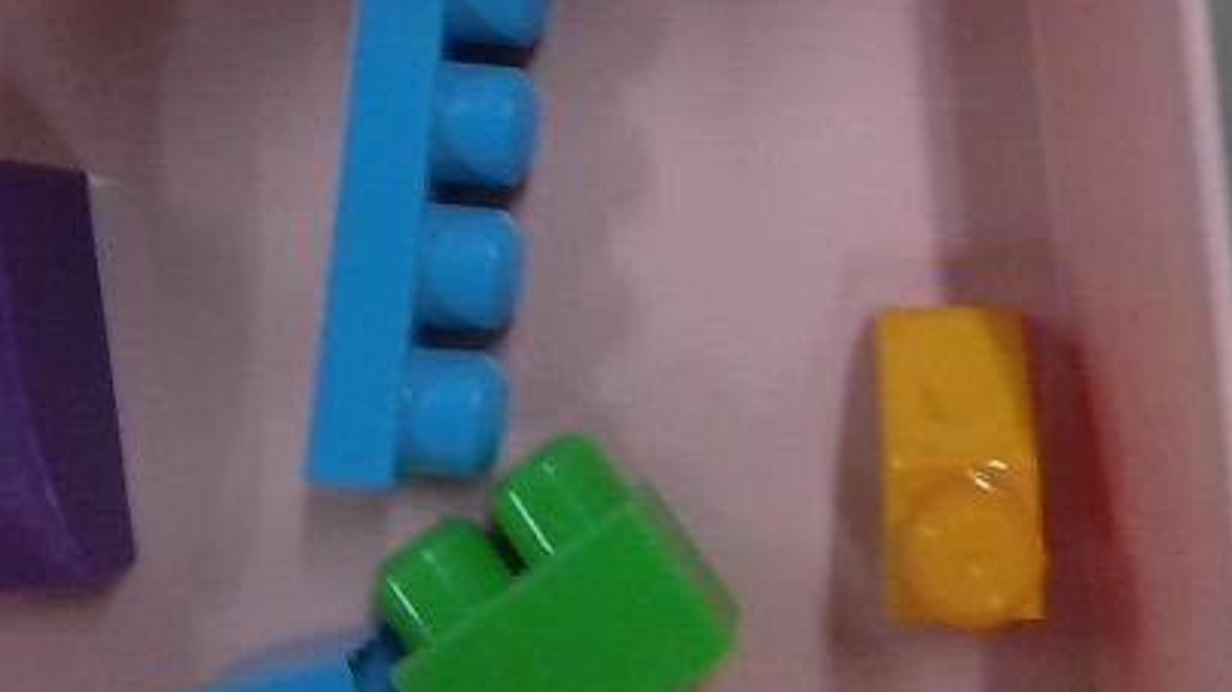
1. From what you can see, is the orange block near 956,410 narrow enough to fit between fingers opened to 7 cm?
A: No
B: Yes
B
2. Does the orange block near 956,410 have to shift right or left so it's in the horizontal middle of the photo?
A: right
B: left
B
